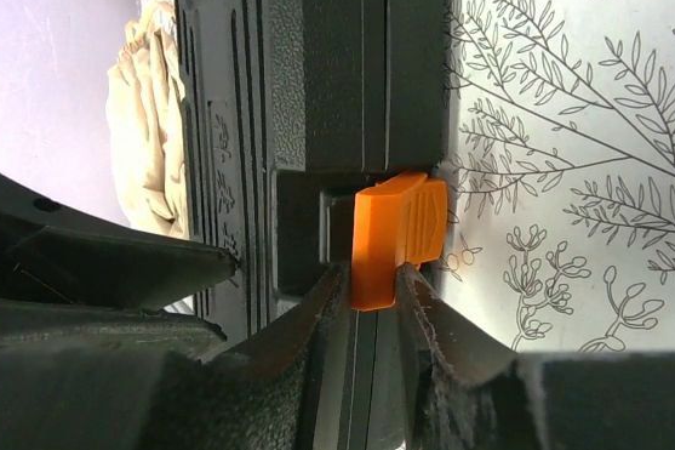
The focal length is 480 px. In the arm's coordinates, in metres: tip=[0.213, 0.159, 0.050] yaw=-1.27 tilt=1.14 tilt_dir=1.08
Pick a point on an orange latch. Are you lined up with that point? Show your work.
Orange latch: pixel (399, 212)
Going straight down, the gripper lands at: (475, 251)
Offset right in the picture ≈ 0.011 m, after correcting for the viewing angle (in raw pixels, the point is left of the landing spot)
Offset up in the picture ≈ 0.020 m
Picture right, in the arm's axes = (cos(yaw), sin(yaw)) = (cos(-1.27), sin(-1.27)) = (0.296, -0.955)
Picture up, in the arm's axes = (-sin(yaw), cos(yaw)) = (0.955, 0.296)
Move = offset right · picture right + offset up · picture up = 0.011 · (0.296, -0.955) + 0.020 · (0.955, 0.296) = (0.022, -0.005) m
Goal = tip + move = (0.213, 0.159) + (0.022, -0.005) = (0.235, 0.154) m
Distance to move = √(0.022² + (-0.005)²) = 0.023 m
Lined up (within 0.02 m)? 0.023 ≥ 0.02, so no
